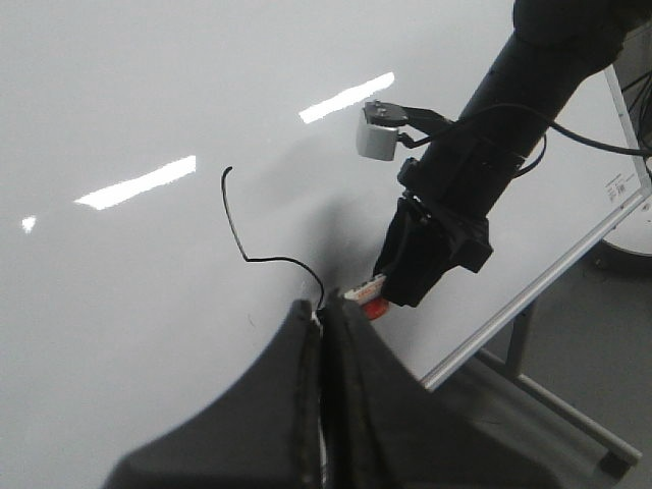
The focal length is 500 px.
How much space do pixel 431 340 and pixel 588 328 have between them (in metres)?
1.270

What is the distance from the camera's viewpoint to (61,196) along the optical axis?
34.2 centimetres

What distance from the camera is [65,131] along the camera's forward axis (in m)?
0.346

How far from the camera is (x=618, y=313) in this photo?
1.588 meters

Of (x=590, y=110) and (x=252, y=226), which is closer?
(x=252, y=226)

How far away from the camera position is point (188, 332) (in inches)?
14.89

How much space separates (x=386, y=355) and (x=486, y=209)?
0.274 metres

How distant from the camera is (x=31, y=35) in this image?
339mm

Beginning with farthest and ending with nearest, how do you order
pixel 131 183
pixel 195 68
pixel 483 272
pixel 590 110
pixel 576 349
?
pixel 576 349, pixel 590 110, pixel 483 272, pixel 195 68, pixel 131 183

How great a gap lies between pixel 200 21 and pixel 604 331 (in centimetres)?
155.5

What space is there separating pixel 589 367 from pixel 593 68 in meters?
1.359

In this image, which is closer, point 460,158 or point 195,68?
point 460,158

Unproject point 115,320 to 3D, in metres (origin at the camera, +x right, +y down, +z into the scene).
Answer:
(-0.148, 0.069, 0.352)

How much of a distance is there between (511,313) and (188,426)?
555 millimetres

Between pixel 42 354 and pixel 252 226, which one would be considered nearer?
pixel 42 354

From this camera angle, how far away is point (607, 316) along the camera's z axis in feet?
5.197

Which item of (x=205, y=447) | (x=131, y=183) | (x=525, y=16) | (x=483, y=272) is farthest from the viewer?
(x=483, y=272)

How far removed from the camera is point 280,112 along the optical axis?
435 mm

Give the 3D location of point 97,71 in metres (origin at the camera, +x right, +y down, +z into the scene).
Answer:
(-0.164, -0.107, 0.359)

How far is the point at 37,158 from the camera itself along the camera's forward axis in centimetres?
33.6

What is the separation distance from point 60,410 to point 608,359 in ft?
4.989

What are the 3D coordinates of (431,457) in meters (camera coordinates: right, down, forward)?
(0.013, 0.028, 0.061)

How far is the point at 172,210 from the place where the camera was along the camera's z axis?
1.245ft
